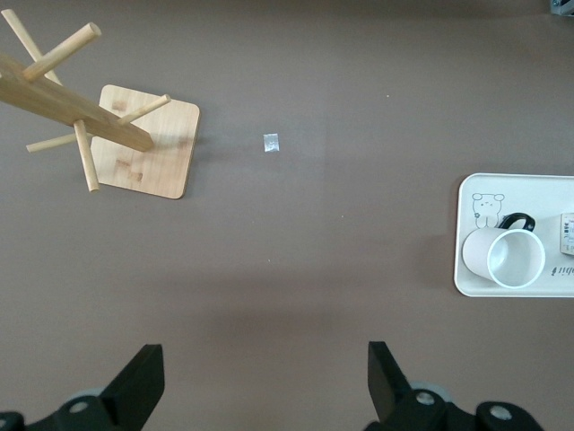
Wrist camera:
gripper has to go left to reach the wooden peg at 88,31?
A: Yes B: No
A

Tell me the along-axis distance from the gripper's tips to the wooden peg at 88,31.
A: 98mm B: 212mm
A

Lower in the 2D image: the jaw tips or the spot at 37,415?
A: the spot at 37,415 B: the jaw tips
A

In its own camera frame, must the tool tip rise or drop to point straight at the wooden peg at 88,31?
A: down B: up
B

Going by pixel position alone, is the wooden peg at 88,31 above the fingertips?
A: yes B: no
A

